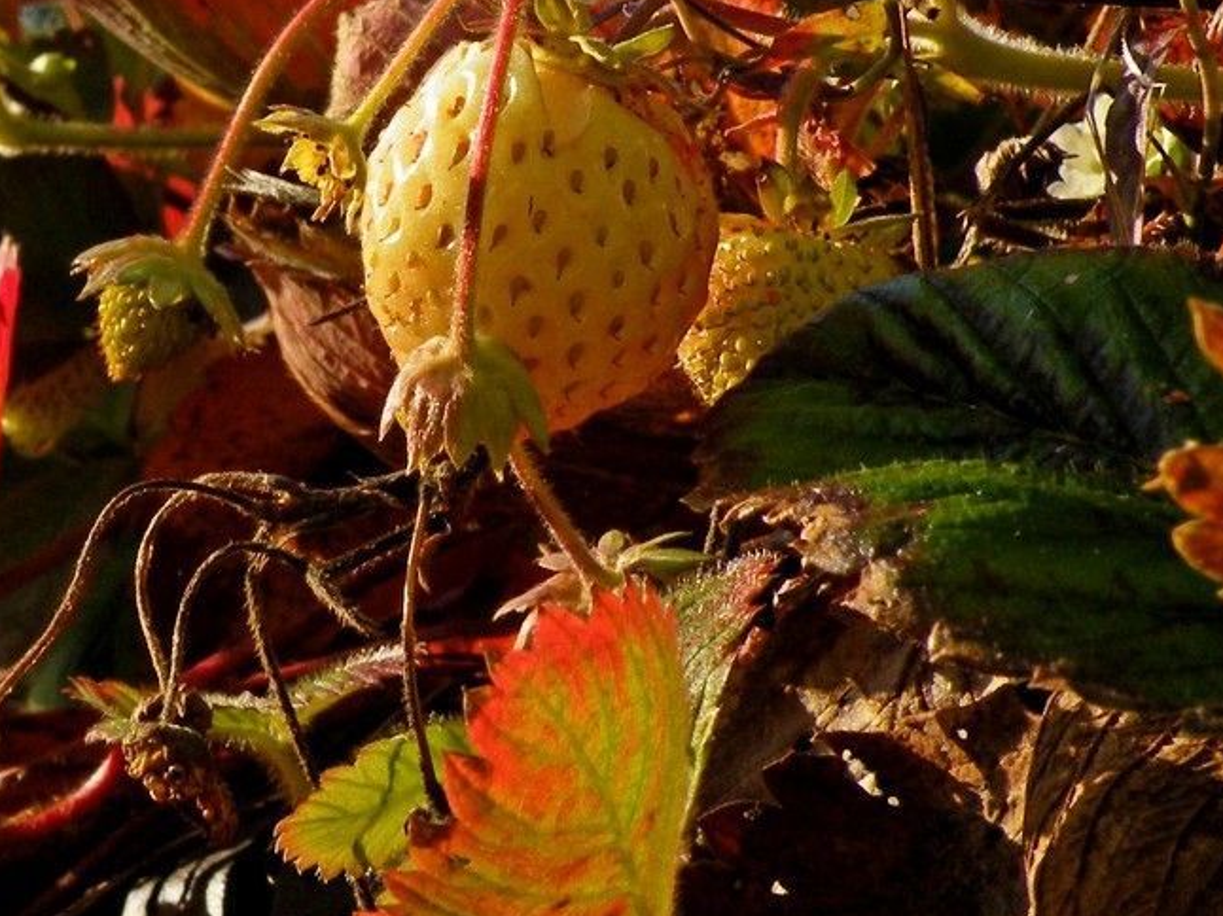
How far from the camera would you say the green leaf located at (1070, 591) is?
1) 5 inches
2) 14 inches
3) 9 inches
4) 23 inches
3) 9 inches

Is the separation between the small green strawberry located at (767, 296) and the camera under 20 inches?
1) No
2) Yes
2) Yes

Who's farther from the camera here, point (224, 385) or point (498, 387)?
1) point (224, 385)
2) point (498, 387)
1) point (224, 385)

